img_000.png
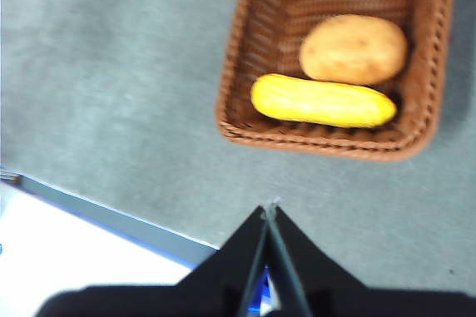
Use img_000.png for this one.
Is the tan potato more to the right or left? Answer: Right
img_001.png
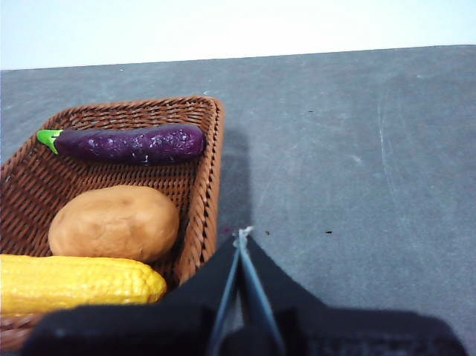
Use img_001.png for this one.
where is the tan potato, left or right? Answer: Left
